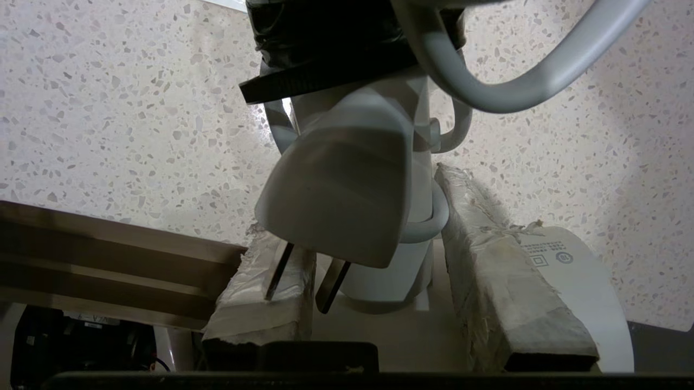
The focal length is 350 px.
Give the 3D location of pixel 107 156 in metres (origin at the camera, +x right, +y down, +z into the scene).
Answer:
(-0.131, -0.021, 0.191)

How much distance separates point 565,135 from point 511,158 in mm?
39

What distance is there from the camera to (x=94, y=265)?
212mm

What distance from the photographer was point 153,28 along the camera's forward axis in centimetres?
18.1

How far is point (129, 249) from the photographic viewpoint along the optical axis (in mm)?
211

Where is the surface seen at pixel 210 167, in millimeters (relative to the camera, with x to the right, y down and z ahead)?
(-77, -16, 198)

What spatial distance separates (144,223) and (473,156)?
7.76 inches

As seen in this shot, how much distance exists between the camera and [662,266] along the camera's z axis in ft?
0.813

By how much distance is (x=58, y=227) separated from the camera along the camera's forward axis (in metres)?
0.201

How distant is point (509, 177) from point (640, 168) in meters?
0.093

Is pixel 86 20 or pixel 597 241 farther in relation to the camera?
pixel 597 241

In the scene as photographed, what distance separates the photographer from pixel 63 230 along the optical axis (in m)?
0.202

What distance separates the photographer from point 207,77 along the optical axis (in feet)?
0.617

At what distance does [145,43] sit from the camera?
7.15 inches

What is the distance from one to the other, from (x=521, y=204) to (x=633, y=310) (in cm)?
12.8

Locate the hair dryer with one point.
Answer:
[379,233]

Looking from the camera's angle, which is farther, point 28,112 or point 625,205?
point 625,205
